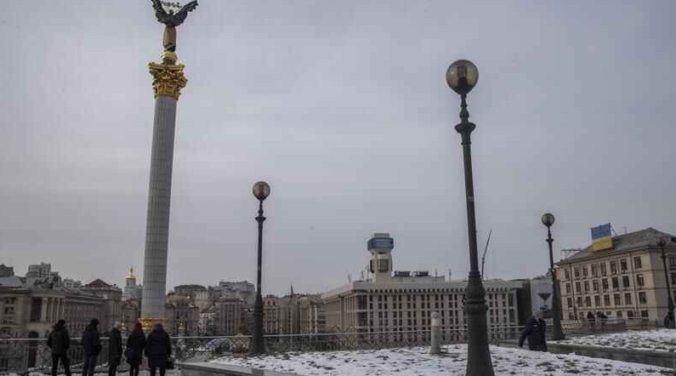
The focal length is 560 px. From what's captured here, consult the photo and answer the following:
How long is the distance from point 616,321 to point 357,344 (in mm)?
26396

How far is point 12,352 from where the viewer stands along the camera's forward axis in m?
19.6

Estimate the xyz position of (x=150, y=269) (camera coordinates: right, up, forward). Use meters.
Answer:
(-9.16, -3.97, 27.34)

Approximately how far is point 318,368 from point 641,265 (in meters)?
77.3

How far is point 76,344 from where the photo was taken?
20.4m

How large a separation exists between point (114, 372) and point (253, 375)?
559 cm

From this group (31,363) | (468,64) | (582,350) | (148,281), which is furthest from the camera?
(148,281)

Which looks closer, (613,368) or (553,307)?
(613,368)

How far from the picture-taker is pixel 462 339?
98.8ft

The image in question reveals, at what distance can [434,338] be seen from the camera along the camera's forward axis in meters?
17.1

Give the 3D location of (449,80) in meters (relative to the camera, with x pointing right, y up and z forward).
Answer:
(1.99, 1.92, 9.91)

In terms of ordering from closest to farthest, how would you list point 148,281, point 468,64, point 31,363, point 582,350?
point 468,64, point 582,350, point 31,363, point 148,281

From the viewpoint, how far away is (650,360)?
14054 millimetres

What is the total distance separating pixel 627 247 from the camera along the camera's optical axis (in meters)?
79.5

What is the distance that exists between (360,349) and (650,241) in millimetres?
68178

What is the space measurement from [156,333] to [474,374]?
917cm

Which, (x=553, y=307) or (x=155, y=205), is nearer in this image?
(x=553, y=307)

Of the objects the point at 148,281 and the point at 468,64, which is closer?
the point at 468,64

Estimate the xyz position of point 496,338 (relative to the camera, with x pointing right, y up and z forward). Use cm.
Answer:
(736, -702, 2587)

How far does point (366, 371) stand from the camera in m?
12.2

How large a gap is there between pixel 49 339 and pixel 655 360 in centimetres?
1610

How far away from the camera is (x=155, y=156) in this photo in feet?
91.9

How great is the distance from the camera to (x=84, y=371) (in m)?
14.6
